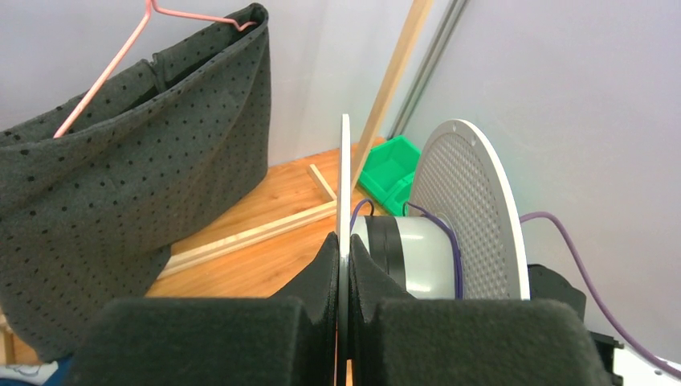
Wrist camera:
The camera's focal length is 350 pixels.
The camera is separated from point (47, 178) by 262 mm.
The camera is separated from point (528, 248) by 829 mm.
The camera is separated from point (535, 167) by 756 mm.
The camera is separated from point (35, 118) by 270 mm.
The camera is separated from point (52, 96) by 448 mm.
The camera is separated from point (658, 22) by 538 mm.
